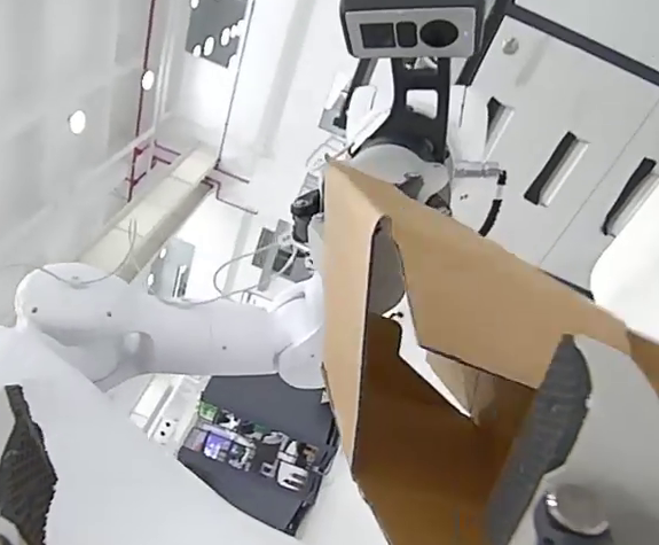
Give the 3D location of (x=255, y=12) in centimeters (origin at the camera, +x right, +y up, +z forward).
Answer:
(-91.2, 295.0, 680.6)

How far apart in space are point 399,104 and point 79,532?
34.8 centimetres

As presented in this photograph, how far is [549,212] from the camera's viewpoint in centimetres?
104.5

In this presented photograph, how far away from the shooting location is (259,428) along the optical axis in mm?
4861

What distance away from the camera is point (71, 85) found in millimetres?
5811

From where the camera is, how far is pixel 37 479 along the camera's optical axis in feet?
0.33

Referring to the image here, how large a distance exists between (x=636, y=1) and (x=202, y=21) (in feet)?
22.64

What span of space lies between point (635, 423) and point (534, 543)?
0.03 meters

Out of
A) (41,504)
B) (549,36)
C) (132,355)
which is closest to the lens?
(41,504)

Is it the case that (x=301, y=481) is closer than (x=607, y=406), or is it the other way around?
(x=607, y=406)

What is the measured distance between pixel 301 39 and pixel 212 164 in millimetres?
1922

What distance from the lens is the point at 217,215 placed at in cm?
748.3

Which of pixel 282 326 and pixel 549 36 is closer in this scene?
pixel 282 326

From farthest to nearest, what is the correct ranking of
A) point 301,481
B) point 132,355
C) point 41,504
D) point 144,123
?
point 144,123
point 301,481
point 132,355
point 41,504

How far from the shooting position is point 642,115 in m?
0.93

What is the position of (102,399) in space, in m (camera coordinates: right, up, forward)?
(-0.191, -0.106, 0.436)

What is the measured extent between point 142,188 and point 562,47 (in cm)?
693.1

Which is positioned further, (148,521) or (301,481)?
(301,481)

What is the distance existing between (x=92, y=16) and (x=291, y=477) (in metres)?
4.98

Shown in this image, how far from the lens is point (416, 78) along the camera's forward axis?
34.2cm

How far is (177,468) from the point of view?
17.28 inches

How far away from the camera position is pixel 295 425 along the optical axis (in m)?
4.90

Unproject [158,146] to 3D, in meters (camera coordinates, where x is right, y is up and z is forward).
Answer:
(-2.328, 1.617, 7.545)
